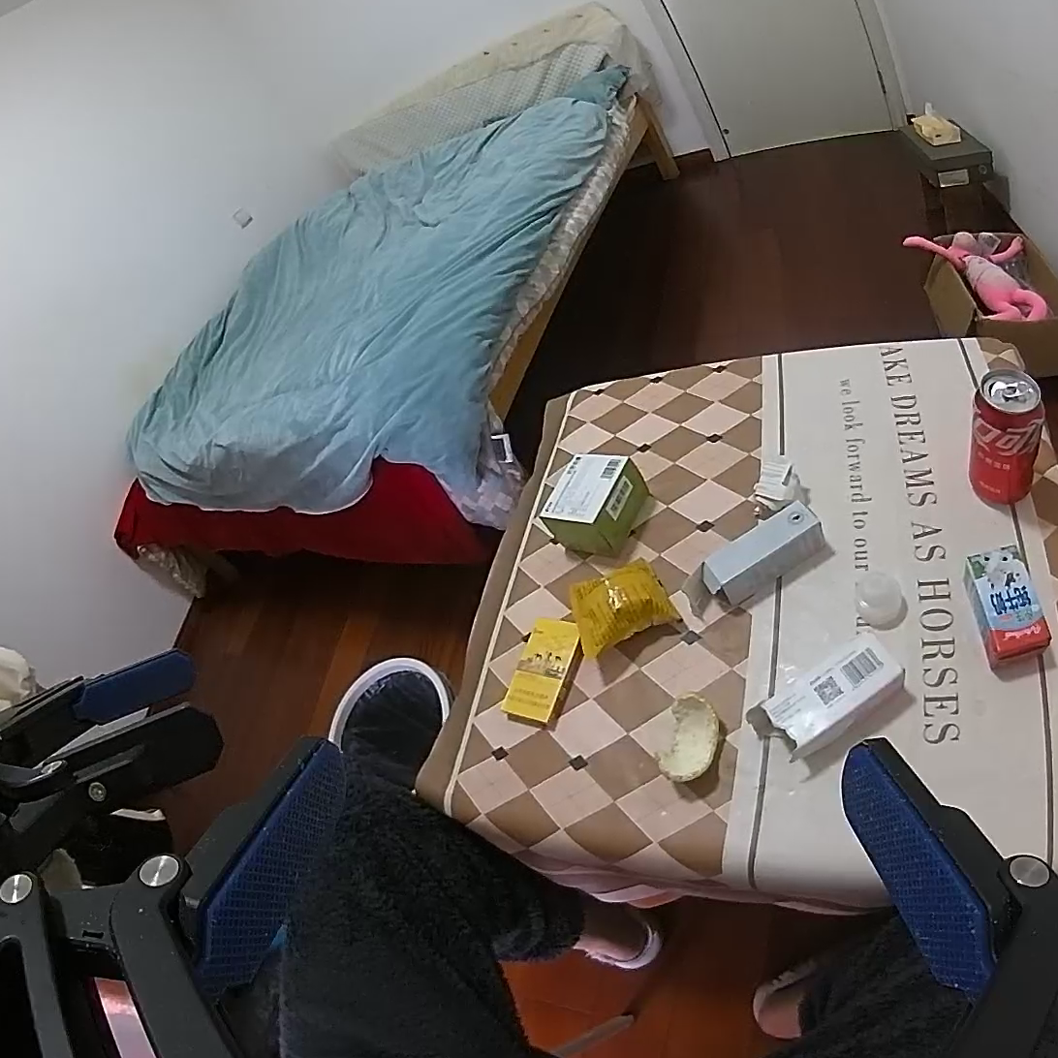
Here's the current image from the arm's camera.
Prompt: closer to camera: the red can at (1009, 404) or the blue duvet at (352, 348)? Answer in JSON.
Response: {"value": "red can"}

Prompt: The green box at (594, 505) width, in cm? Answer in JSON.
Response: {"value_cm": 9.3}

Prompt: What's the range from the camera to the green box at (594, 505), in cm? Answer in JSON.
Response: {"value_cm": 57.6}

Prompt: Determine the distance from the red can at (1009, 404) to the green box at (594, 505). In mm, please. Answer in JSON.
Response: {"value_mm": 388}

